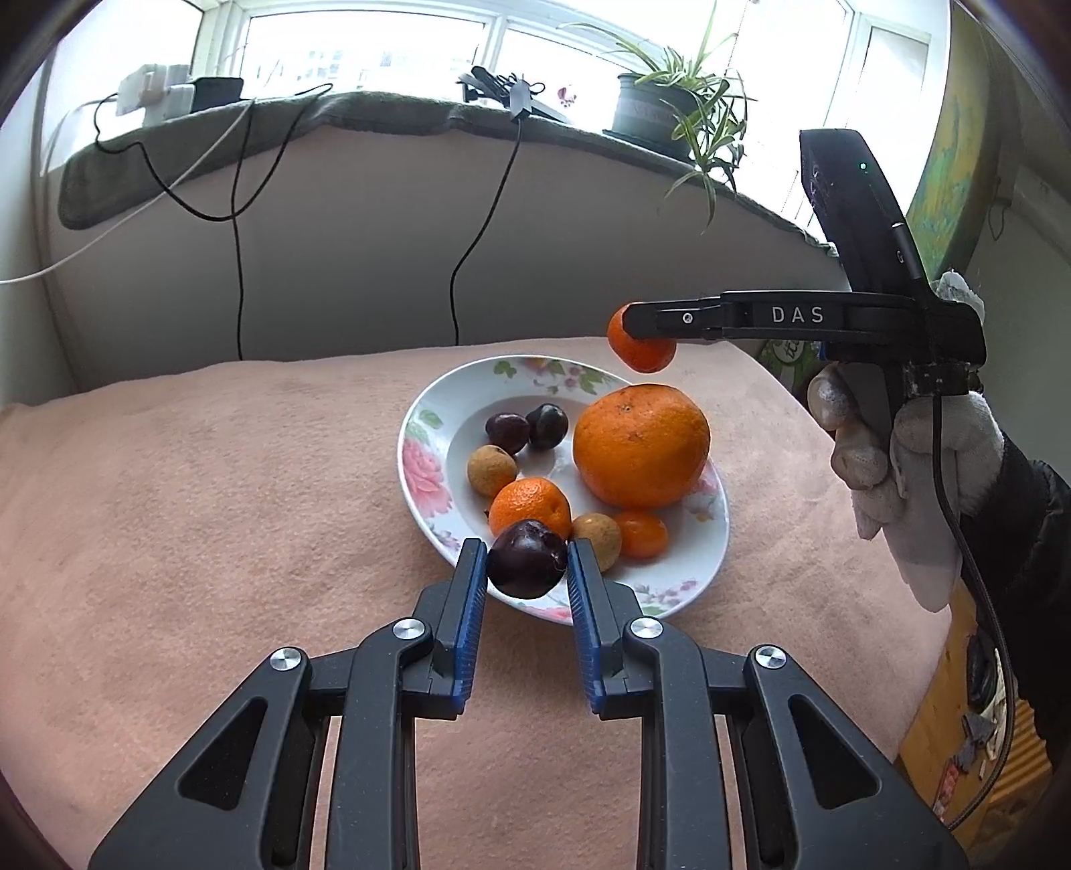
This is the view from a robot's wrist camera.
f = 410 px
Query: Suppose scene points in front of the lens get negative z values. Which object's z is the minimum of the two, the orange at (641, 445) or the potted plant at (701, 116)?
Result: the potted plant
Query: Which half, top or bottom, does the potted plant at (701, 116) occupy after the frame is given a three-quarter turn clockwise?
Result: top
